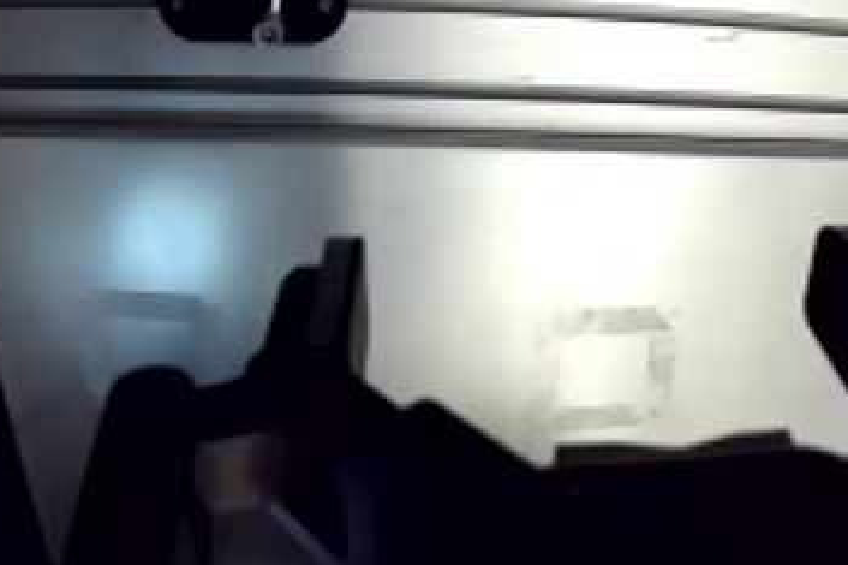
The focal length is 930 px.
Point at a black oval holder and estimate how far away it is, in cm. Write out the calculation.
Position in the image: (251, 1)
Endpoints: (154, 2), (349, 2)
Size in pixels = 349 - 154 = 195 px
True size ≈ 10.9 cm
Distance = focal length * true size / size in pixels = 930 * 10.9 / 195 = 52.0 cm
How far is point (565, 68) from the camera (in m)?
0.524
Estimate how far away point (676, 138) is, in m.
0.543
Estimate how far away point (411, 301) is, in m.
0.571
